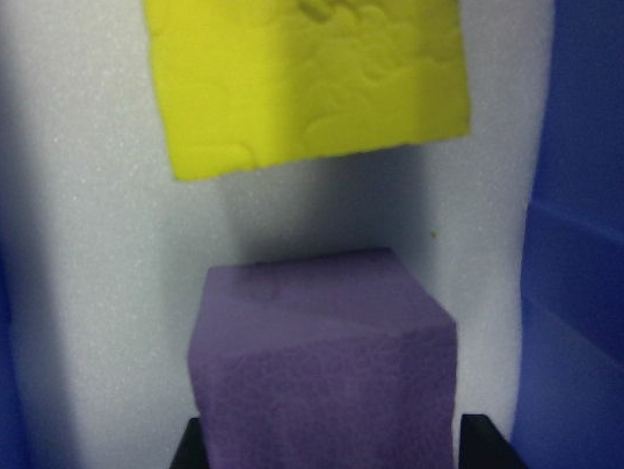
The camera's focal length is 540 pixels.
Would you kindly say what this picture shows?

It shows a purple block near dark gripper tips and a yellow block above it, on a whitish surface between blue sides.

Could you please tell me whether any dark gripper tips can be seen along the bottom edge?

Yes, they can.

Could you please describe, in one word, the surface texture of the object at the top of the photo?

Wrinkled

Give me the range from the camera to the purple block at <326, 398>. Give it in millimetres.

124

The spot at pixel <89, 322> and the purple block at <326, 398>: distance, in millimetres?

102

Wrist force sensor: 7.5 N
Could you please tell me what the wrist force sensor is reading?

The wrist force sensor is reading 7.5 N.

